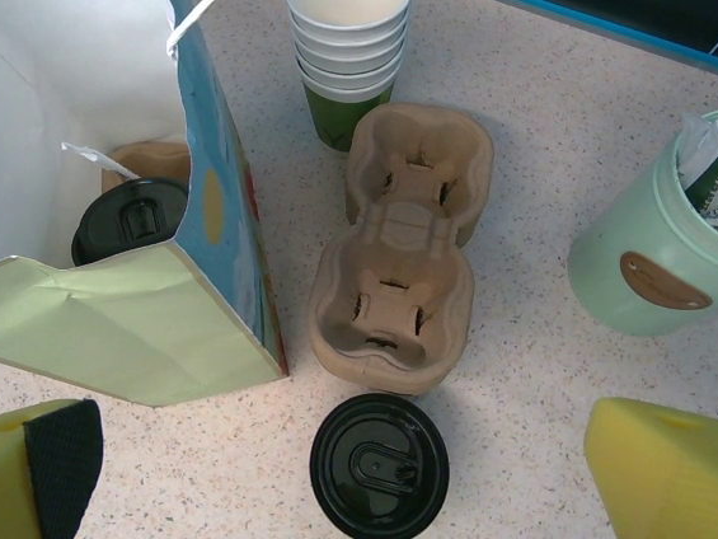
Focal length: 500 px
To stop the mint-green canister from being pushed sideways into the pulp cup carrier, which side of the mint-green canister should a stopper go on, left or right, as the camera sees it? left
After a left-right flip of the image, is the mint-green canister to the right or left of the pulp cup carrier? left
